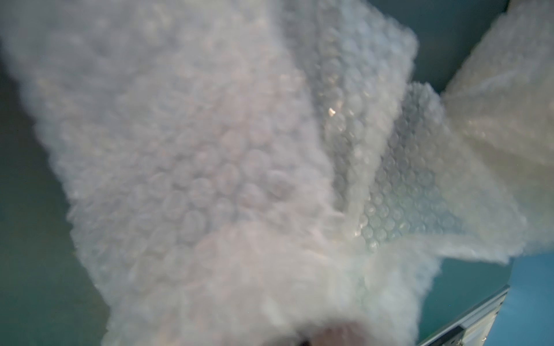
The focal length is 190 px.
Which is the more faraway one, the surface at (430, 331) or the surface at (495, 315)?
The surface at (495, 315), I'd say.
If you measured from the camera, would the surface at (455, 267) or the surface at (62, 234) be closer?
Looks like the surface at (62, 234).
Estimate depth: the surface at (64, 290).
The camera is 3.7 inches from the surface at (64, 290).
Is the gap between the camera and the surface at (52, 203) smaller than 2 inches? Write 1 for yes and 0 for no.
0
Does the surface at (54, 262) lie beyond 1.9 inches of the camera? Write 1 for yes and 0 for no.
1
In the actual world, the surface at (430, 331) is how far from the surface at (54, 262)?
Straight line: 19.1 inches.
